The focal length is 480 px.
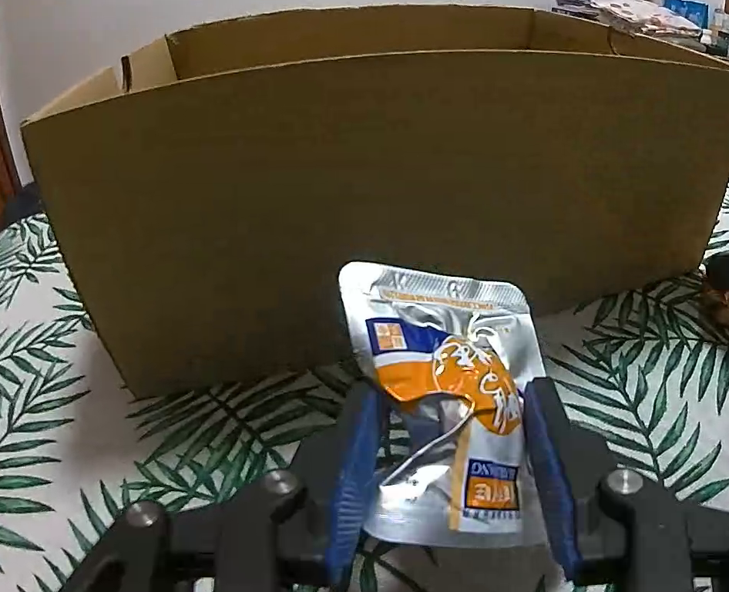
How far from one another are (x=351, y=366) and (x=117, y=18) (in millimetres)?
1979

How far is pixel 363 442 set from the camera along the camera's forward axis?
100 mm

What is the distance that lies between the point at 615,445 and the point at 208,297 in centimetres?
15.8

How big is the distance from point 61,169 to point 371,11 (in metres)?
0.276

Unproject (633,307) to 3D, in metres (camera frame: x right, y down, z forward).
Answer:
(0.135, 0.007, 0.212)

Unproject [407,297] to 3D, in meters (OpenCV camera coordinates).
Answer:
(0.012, 0.000, 0.132)

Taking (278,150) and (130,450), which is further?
(130,450)

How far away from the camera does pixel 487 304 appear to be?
0.144 metres

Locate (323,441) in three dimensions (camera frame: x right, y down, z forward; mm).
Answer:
(-9, 30, 97)

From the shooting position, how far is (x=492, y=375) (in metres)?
0.123

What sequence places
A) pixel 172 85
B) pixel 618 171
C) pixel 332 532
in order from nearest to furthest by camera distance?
pixel 332 532 → pixel 172 85 → pixel 618 171

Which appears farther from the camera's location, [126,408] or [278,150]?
[126,408]

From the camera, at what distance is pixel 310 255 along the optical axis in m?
0.164

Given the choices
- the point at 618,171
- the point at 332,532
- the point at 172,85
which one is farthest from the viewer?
the point at 618,171

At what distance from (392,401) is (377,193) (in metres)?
0.071

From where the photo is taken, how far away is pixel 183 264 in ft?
0.506

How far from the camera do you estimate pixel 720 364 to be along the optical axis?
0.173 meters

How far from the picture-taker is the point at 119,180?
5.14 inches

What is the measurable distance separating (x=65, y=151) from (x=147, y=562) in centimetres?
11.6

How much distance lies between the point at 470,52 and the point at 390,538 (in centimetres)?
13.6

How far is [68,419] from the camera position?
0.181 meters

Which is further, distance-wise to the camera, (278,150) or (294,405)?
(294,405)

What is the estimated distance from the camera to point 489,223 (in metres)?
0.172
